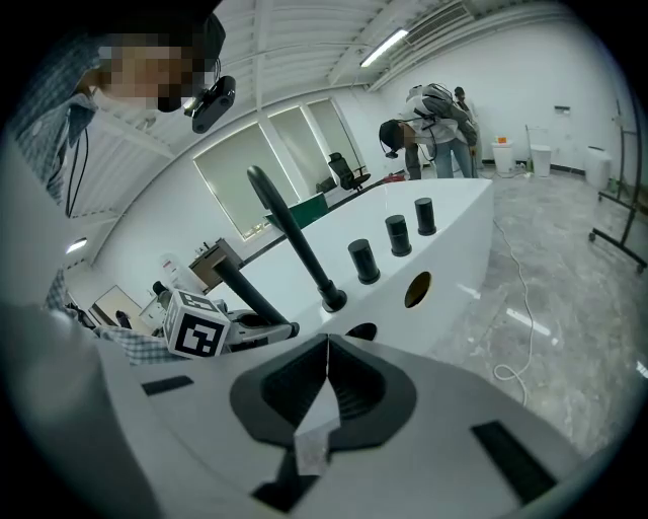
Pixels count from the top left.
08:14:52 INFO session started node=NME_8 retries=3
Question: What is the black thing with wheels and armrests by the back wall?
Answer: It's an office chair.

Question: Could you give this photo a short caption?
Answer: Gripper facing a white workbench

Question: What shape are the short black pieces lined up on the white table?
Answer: Cylindrical

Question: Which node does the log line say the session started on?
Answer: The session started on node NME_8.

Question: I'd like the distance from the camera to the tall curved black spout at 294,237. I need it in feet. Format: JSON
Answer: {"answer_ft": 0.8}

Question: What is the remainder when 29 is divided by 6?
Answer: 5

